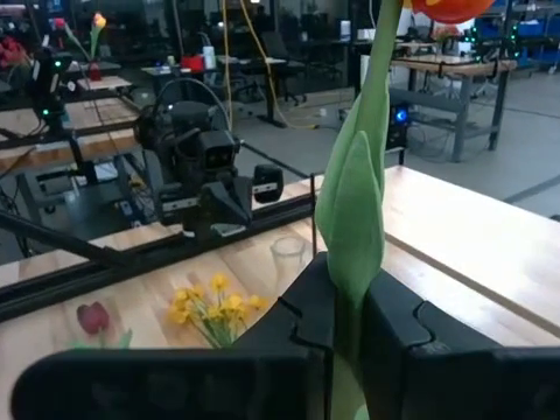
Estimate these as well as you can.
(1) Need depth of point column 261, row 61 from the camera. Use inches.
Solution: Around 187.3 in
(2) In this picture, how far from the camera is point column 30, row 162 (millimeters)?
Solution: Around 1432 mm
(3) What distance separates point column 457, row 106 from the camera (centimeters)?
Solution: Around 321.7 cm
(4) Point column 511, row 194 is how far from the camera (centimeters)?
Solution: Around 274.2 cm
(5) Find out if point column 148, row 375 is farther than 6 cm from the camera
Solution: No
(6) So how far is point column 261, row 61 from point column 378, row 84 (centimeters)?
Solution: Around 502.0 cm
